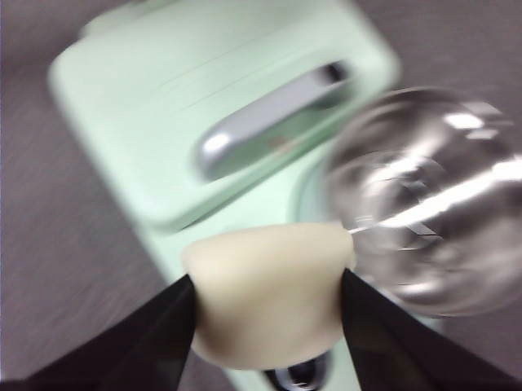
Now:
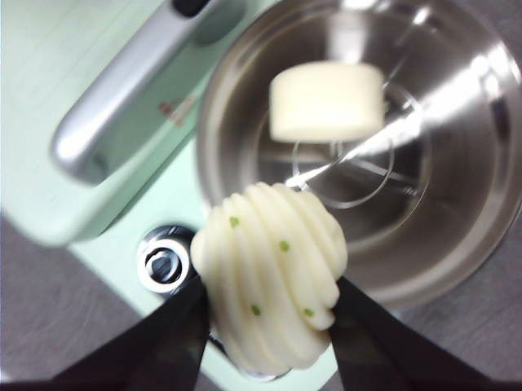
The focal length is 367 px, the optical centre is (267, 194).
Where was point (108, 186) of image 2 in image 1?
[211, 189]
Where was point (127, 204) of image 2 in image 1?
[206, 213]
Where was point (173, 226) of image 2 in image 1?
hidden
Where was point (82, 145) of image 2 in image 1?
[225, 146]
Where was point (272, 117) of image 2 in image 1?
[357, 169]
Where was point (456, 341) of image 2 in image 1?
out of view
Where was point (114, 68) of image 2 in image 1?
[265, 101]
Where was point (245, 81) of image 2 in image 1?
[358, 135]
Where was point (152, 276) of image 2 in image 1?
hidden
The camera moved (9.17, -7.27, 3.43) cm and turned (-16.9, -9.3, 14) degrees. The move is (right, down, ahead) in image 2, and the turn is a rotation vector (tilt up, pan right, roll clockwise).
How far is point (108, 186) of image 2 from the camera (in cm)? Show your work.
In image 1: (211, 189)
Lens distortion: small
Corrected for the turn = (211, 189) rotated by (16.9, 9.3, -14) degrees = (257, 86)
Shift in x = 257 − 108 = 149 px
Pixels from centre = 257 − 267 = -10 px
Depth = (focal length × move right − pixels from centre × move ahead) ÷ shift = (367 × 9.17 − (-10) × 3.43) ÷ 149 = (3365.39 − (-34.3)) ÷ 149 = 3399.69 ÷ 149 = 22.8 cm
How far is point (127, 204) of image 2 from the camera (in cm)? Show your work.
In image 1: (206, 213)
Lens distortion: small
Corrected for the turn = (206, 213) rotated by (16.9, 9.3, -14) degrees = (258, 112)
Shift in x = 258 − 127 = 131 px
Pixels from centre = 258 − 267 = -9 px
Depth = (focal length × move right − pixels from centre × move ahead) ÷ shift = (367 × 9.17 − (-9) × 3.43) ÷ 131 = (3365.39 − (-30.87)) ÷ 131 = 3396.26 ÷ 131 = 25.9 cm
